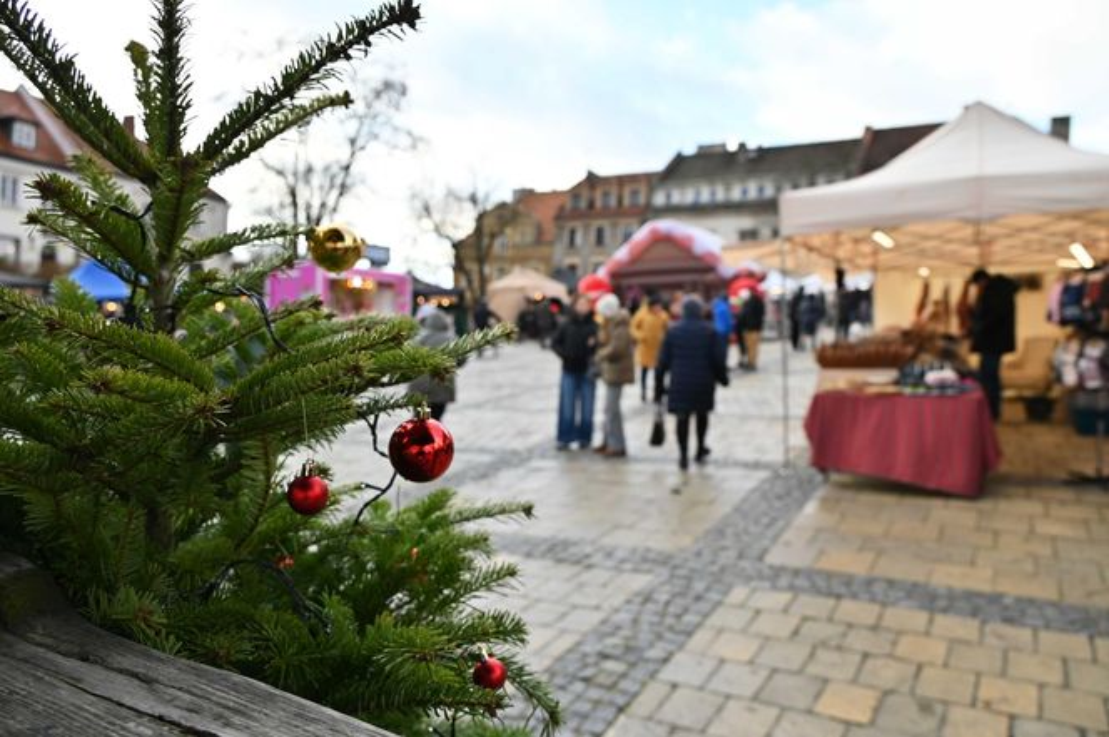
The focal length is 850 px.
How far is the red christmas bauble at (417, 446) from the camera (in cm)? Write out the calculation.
Endpoints: (387, 450), (454, 450)
Physical span ≈ 9.2 cm
Apparent span = 454 − 387 = 67 px
Depth = focal length × physical span ÷ apparent span = 850 × 9.2 ÷ 67 = 116.7 cm
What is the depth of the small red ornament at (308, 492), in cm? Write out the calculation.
Endpoints: (308, 461), (308, 516)
Physical span ≈ 7.9 cm
Apparent span = 516 − 461 = 55 px
Depth = focal length × physical span ÷ apparent span = 850 × 7.9 ÷ 55 = 122.1 cm
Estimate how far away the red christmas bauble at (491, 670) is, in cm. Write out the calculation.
Endpoints: (490, 654), (490, 690)
Physical span ≈ 5.4 cm
Apparent span = 690 − 654 = 36 px
Depth = focal length × physical span ÷ apparent span = 850 × 5.4 ÷ 36 = 127.5 cm
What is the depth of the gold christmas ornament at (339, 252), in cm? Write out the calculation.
Endpoints: (307, 246), (365, 246)
Physical span ≈ 10.7 cm
Apparent span = 365 − 307 = 58 px
Depth = focal length × physical span ÷ apparent span = 850 × 10.7 ÷ 58 = 156.8 cm
